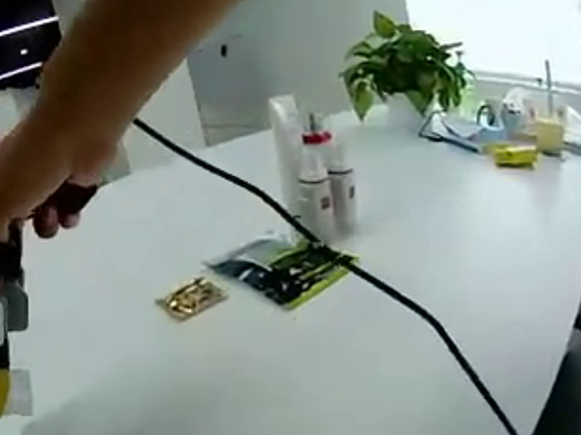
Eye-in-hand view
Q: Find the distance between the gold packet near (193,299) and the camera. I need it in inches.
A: around 16.2 in
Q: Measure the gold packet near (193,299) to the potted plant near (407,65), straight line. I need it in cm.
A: around 91.8 cm
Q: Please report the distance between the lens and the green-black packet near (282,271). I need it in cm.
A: around 44.0 cm
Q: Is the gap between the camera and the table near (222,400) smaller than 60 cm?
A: yes
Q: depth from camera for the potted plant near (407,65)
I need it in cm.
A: around 102.9 cm
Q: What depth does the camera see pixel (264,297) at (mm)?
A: around 399 mm
